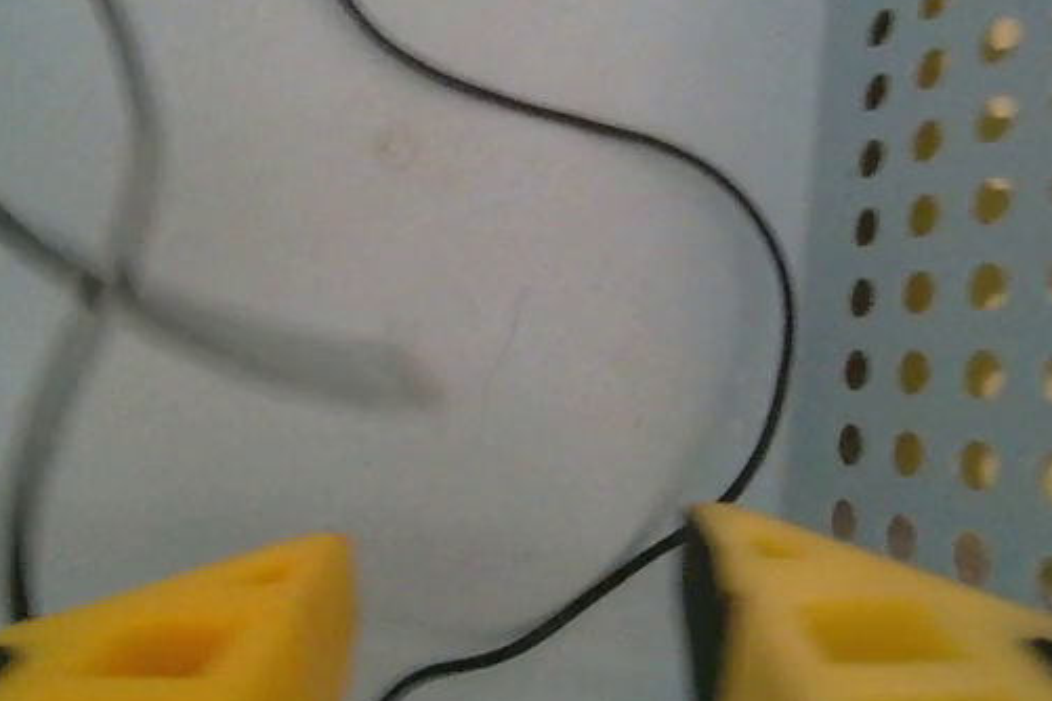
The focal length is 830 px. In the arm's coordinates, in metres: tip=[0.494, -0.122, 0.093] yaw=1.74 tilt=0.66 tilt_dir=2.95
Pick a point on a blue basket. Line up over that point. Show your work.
Blue basket: pixel (977, 160)
Spot straight below the gripper: (421, 477)
Gap right in the image ≈ 0.091 m
Gap up in the image ≈ 0.057 m
Image right, in the arm's axes = (cos(yaw), sin(yaw)) = (cos(1.74), sin(1.74)) = (-0.168, 0.986)
Image up, in the arm's axes = (-sin(yaw), cos(yaw)) = (-0.986, -0.168)
Move = gap right · image right + gap up · image up = 0.091 · (-0.168, 0.986) + 0.057 · (-0.986, -0.168) = (-0.071, 0.080) m
Target = tip + move = (0.494, -0.122) + (-0.071, 0.080) = (0.423, -0.042) m
Length of the move = √((-0.071)² + 0.080²) = 0.107 m
Lined up before moving (within 0.02 m)? 0.107 ≥ 0.02, so no
